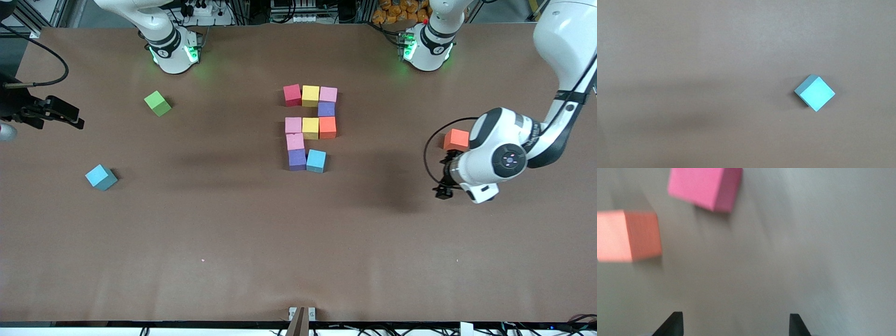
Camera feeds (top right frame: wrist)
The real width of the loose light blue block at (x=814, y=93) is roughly 2.9 in.
